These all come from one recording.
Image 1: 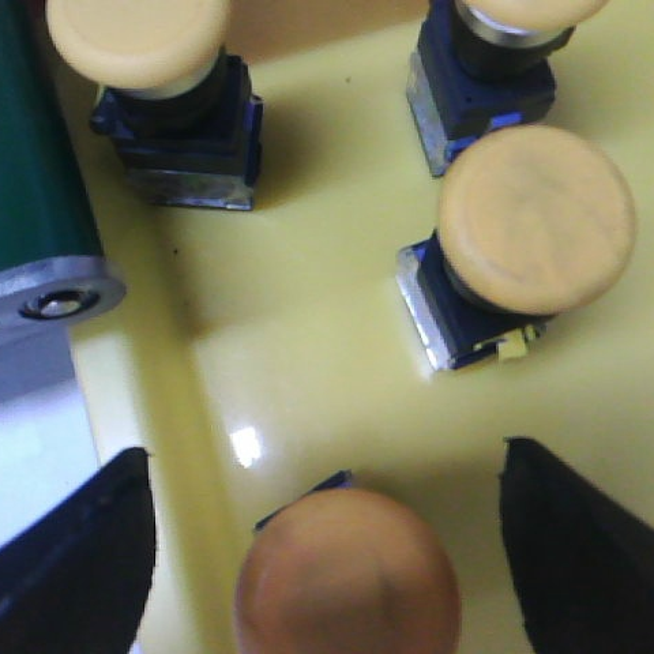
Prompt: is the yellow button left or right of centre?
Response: right

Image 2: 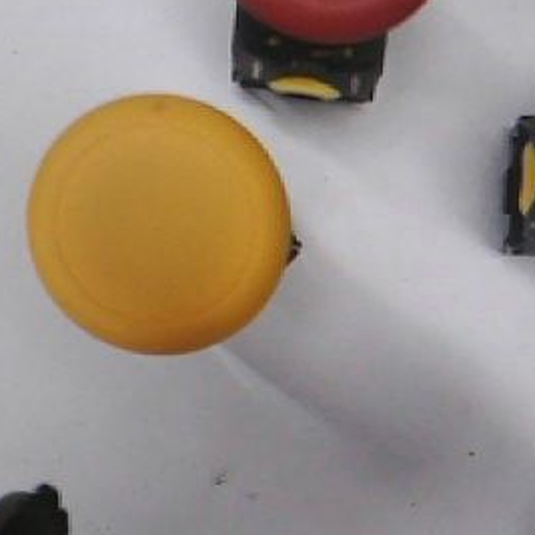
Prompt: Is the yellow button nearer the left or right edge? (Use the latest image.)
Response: left

